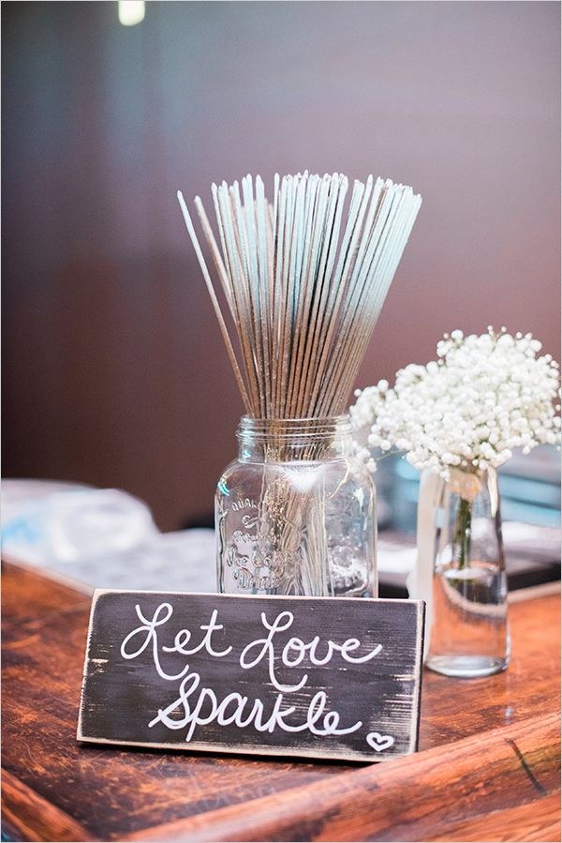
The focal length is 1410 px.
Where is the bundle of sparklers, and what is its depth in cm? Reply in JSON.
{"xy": [302, 283], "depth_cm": 88.6}
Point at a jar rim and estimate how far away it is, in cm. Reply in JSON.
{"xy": [295, 426], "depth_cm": 90.8}
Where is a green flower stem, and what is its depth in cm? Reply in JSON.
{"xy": [463, 532], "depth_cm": 102.2}
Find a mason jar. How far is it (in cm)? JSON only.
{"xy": [296, 511], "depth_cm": 90.3}
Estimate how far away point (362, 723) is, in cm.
83.5
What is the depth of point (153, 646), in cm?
87.3
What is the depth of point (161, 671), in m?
0.867
